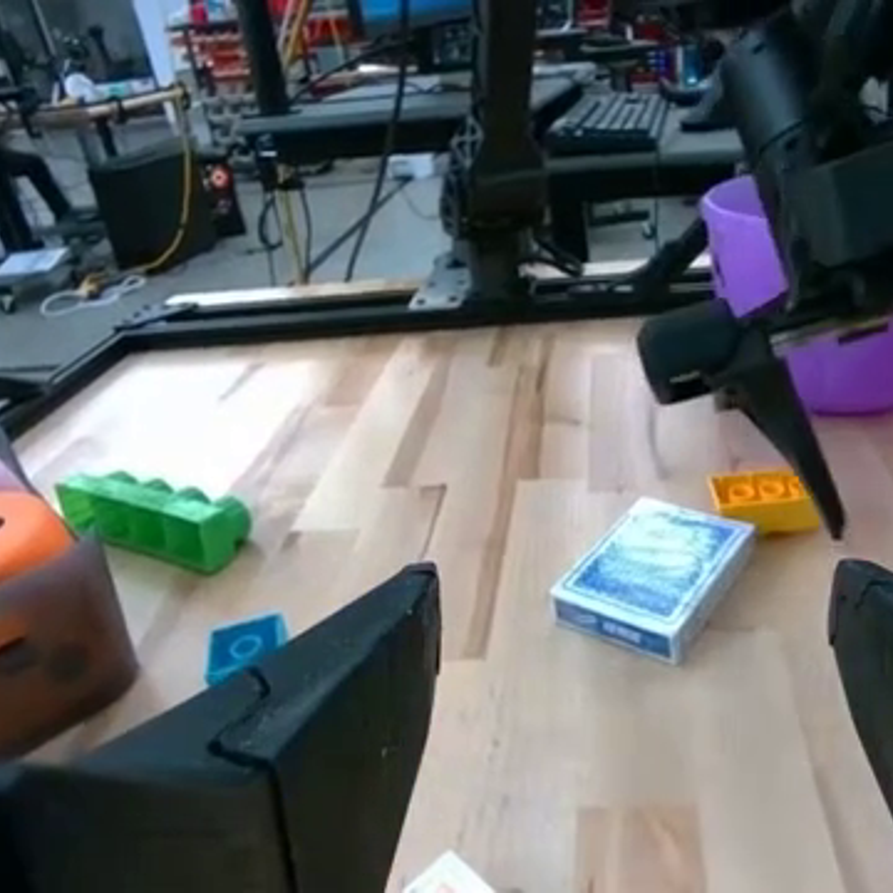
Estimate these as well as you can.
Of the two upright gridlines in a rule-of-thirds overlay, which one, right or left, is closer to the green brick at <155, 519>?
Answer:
left
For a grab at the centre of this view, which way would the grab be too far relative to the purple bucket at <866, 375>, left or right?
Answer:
left
